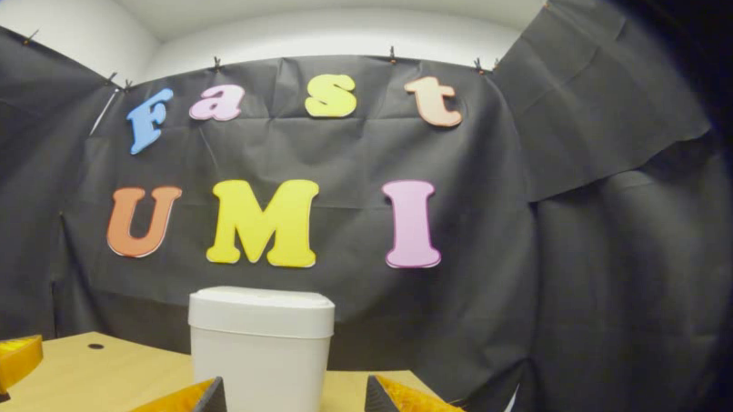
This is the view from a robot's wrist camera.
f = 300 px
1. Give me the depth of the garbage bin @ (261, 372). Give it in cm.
29.8 centimeters
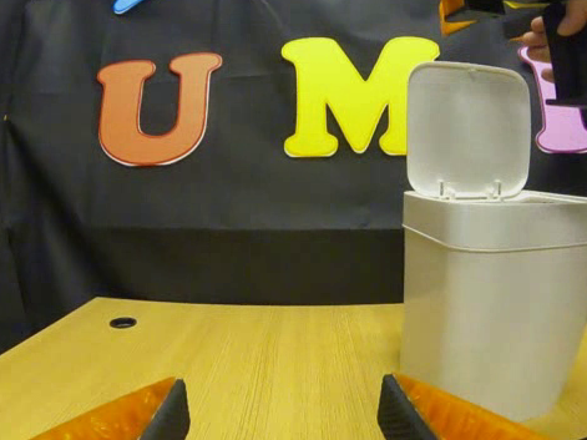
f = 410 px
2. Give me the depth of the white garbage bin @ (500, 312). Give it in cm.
30.6 centimeters
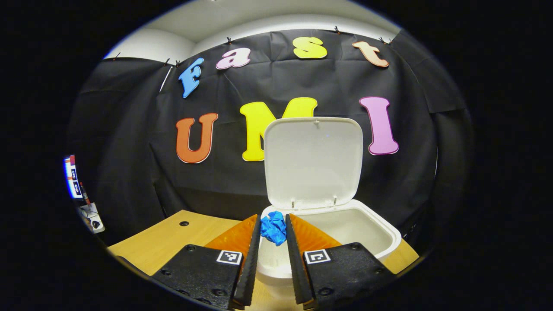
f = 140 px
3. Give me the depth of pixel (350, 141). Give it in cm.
22.6 centimeters
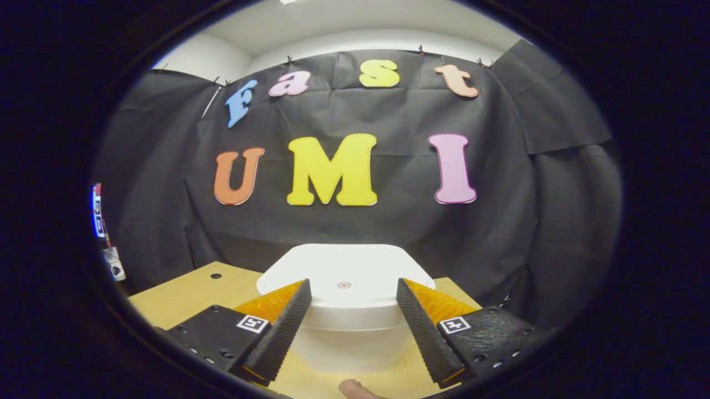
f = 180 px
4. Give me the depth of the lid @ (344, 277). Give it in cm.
19.1 centimeters
